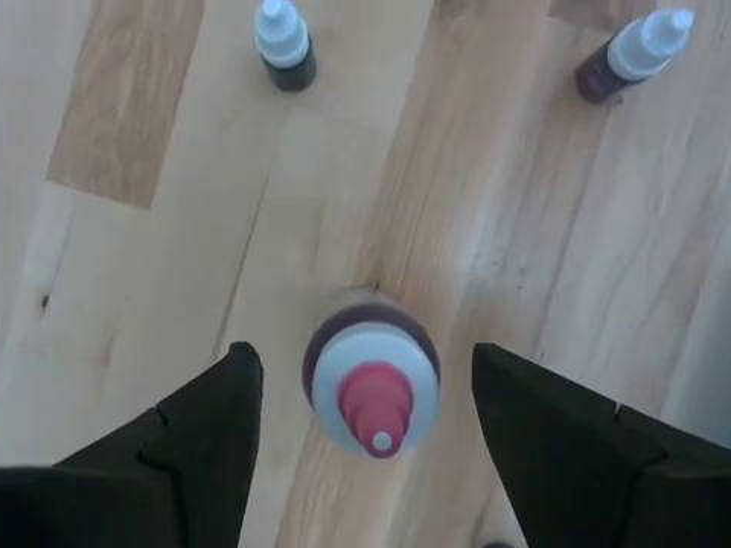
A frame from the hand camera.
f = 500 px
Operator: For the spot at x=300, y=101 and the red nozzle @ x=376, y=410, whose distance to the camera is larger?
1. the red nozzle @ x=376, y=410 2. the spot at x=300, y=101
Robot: 2.
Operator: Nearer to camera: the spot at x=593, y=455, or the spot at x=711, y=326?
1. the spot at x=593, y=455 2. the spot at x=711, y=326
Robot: 1.
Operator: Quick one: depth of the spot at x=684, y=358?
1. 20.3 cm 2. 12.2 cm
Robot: 1.
